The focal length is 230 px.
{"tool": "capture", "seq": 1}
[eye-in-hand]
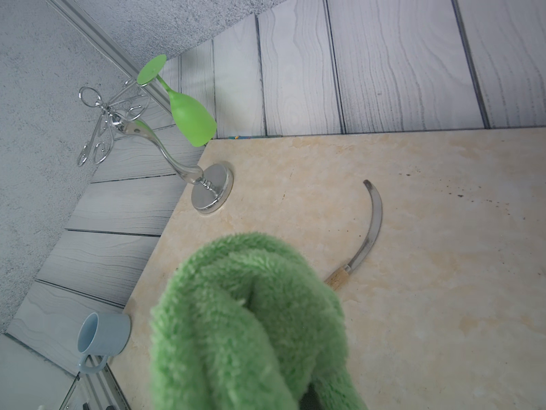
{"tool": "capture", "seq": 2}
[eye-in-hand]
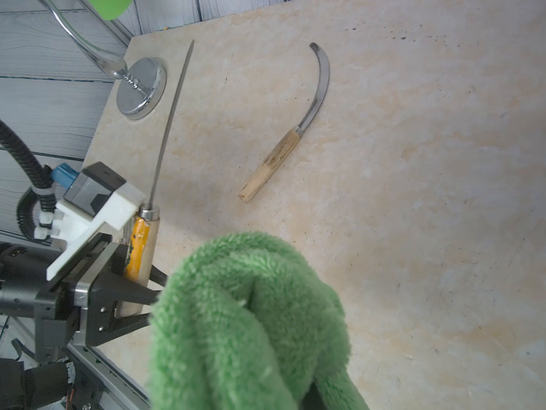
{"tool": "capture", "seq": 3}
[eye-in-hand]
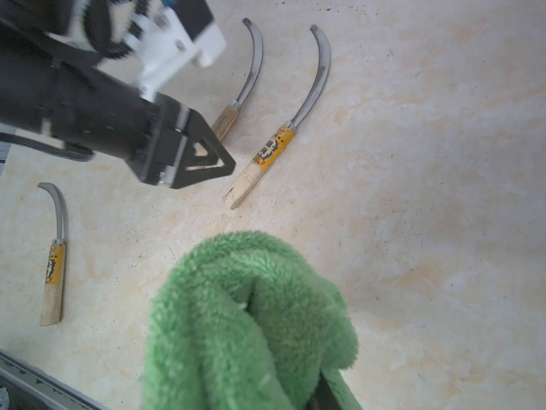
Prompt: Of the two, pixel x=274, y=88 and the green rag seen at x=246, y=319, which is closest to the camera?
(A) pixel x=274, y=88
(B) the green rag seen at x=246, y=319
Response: (B)

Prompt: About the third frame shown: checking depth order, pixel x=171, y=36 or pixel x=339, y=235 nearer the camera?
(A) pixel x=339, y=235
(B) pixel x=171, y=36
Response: (B)

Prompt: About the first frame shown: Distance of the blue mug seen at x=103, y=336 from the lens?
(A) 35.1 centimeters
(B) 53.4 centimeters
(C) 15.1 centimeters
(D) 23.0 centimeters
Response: (B)

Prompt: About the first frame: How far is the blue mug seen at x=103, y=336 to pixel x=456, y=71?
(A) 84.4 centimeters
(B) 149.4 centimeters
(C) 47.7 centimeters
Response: (A)

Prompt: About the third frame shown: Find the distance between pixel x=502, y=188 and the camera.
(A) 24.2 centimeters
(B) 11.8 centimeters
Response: (A)

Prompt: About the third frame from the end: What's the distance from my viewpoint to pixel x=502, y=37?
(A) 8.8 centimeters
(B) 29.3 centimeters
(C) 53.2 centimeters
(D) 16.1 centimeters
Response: (B)

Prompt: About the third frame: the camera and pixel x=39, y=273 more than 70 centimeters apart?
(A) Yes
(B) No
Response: (B)

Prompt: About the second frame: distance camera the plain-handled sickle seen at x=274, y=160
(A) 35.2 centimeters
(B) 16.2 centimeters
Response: (A)

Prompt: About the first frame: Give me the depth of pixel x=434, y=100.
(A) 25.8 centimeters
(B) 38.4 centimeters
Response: (B)

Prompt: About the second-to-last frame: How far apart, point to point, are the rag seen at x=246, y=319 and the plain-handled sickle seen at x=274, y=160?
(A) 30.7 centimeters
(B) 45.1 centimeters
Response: (A)

